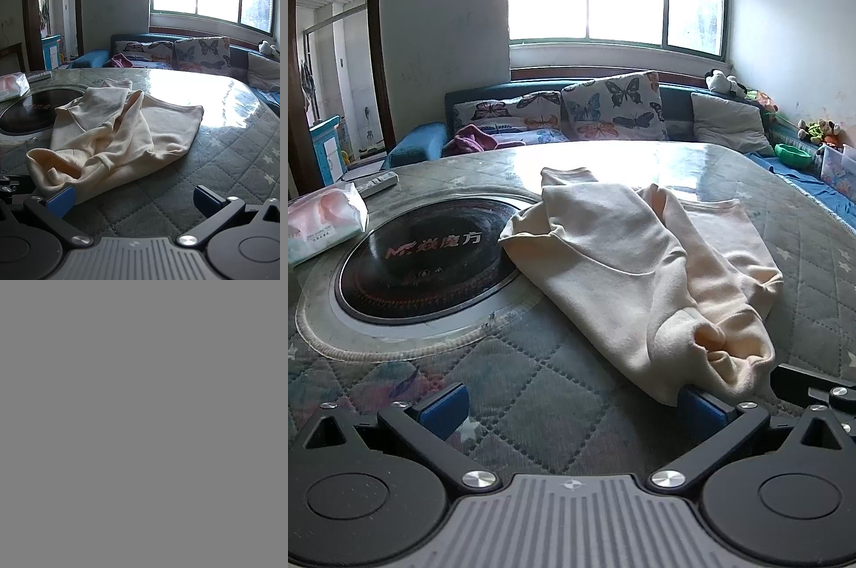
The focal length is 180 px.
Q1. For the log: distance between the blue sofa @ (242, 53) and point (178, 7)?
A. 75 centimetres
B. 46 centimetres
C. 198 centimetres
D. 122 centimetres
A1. D

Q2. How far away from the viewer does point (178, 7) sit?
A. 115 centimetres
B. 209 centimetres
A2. B

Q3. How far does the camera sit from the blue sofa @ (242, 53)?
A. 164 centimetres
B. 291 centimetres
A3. A

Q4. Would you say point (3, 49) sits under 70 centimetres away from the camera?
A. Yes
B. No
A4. B

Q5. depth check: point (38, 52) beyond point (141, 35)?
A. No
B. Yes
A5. B

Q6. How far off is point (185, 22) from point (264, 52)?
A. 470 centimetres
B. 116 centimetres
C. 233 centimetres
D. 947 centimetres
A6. B

